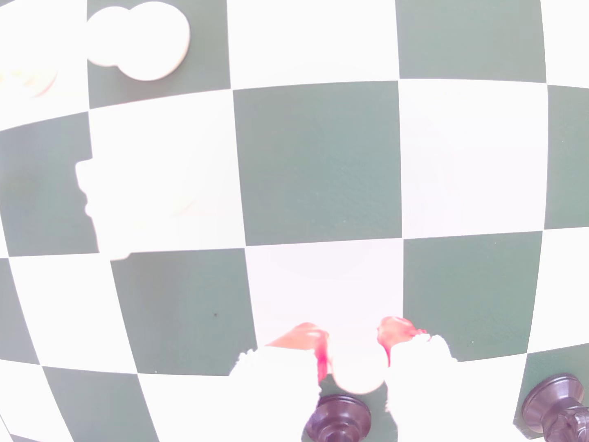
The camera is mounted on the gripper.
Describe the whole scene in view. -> A green and white chequered board fills a very bright, overexposed view, with washed-out white pieces toward the upper left and dark purplish pieces along the bottom and lower right. White gripper fingers with red inner parts reach in from the bottom edge, with a pale rounded object between them.
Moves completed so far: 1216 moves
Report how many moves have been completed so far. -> 1216 moves have been completed so far.
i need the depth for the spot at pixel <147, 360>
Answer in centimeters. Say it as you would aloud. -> Thirteen centimetres
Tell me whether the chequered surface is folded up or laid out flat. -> It is laid out flat.
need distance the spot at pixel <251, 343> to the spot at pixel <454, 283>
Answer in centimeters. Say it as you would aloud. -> Five centimetres
